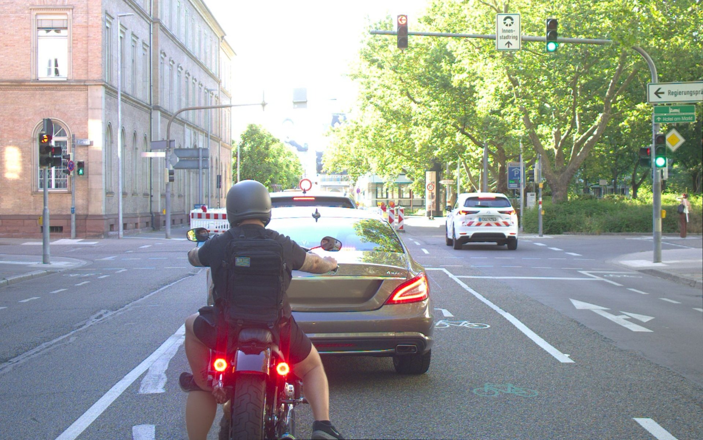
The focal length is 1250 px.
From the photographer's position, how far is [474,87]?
227ft

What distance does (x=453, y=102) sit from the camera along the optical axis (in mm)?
69696

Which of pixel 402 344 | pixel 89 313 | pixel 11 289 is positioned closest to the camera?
pixel 402 344

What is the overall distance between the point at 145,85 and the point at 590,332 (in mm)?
44267

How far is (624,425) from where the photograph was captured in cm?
862

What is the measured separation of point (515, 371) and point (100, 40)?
130 feet

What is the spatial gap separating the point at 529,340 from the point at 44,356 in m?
5.15

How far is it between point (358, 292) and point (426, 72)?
66282 mm

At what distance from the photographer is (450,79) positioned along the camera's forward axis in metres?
68.8

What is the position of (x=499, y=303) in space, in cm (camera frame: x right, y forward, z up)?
(221, 1838, -128)

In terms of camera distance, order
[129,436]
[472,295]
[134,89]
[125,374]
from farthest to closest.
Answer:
[134,89]
[472,295]
[125,374]
[129,436]

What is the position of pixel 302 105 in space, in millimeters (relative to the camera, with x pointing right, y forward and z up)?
(-1900, 51764, 4495)

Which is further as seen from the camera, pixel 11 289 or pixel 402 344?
pixel 11 289

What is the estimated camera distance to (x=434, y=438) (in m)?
7.99

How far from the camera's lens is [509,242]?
3626cm

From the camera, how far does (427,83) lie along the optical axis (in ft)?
232

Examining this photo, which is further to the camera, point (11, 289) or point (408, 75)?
point (408, 75)

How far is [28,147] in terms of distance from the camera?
48.4 m

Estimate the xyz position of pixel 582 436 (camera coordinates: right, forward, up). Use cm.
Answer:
(152, 819, -143)

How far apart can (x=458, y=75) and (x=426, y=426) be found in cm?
6180

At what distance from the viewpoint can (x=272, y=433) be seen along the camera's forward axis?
6444mm

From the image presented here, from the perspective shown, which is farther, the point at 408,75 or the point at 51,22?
the point at 408,75

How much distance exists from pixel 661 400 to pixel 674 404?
0.21m
